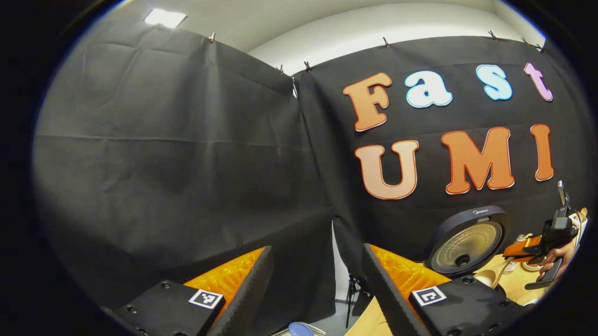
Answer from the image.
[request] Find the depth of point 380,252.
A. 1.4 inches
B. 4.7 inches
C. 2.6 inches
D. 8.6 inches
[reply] B. 4.7 inches
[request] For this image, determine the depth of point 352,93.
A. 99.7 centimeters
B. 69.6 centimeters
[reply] A. 99.7 centimeters
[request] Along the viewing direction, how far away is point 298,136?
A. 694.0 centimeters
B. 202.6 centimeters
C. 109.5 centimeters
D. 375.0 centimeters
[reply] C. 109.5 centimeters
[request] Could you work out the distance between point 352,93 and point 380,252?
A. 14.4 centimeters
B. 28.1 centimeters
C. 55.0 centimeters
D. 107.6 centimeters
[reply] D. 107.6 centimeters
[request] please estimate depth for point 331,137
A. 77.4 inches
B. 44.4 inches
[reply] B. 44.4 inches
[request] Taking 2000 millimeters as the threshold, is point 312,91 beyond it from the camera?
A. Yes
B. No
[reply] B. No
